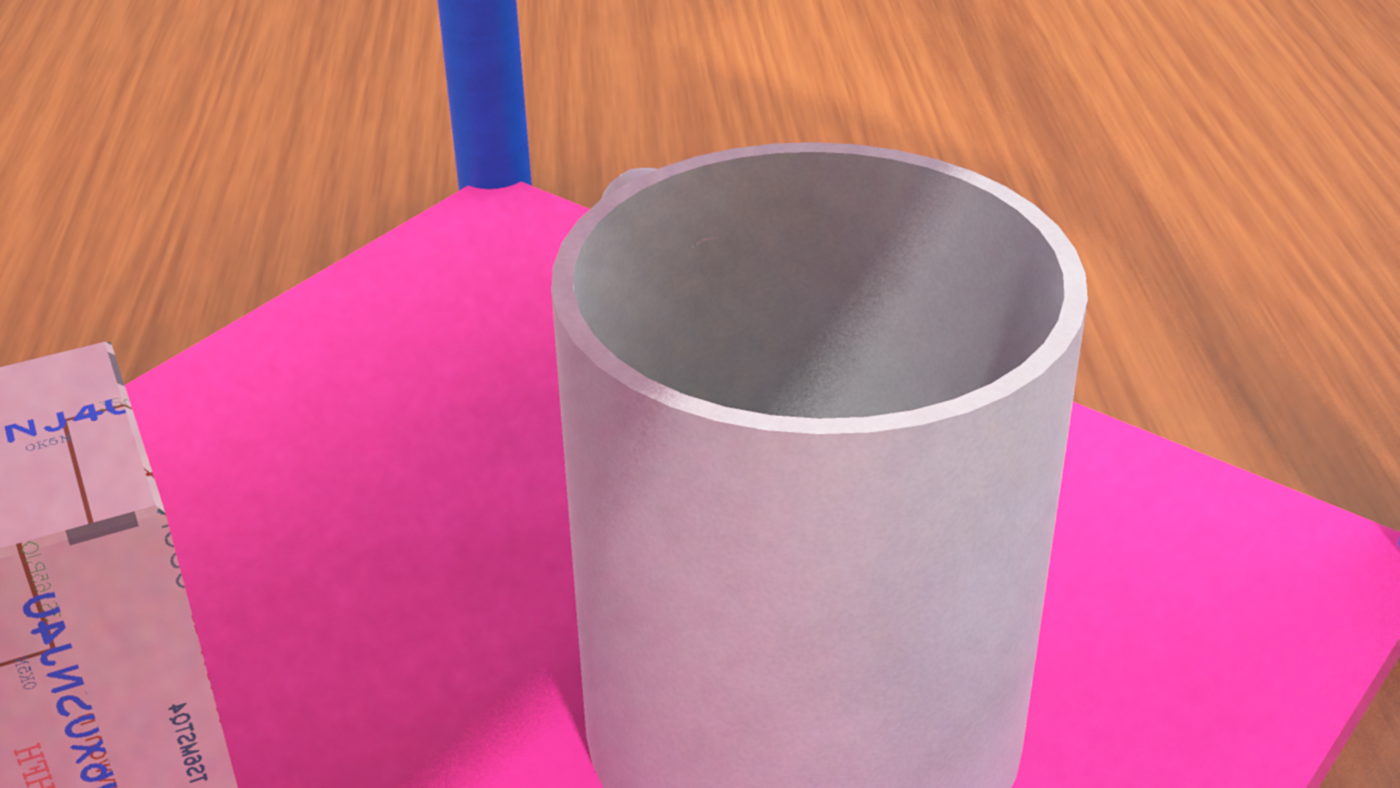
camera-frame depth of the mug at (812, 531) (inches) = 8.5
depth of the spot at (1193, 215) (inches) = 17.2
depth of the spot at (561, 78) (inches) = 19.8
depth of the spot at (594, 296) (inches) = 9.9
